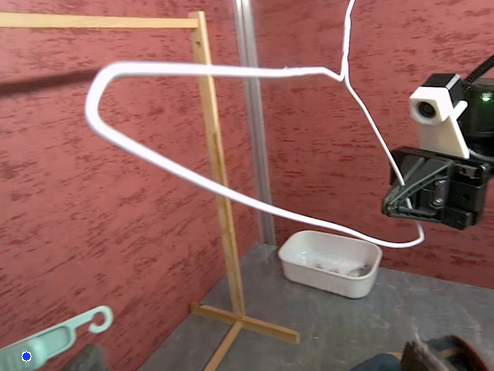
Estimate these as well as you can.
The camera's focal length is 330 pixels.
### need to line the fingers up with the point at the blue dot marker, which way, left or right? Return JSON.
{"value": "left"}

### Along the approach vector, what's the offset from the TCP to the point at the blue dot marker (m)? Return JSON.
{"value_m": 0.037}

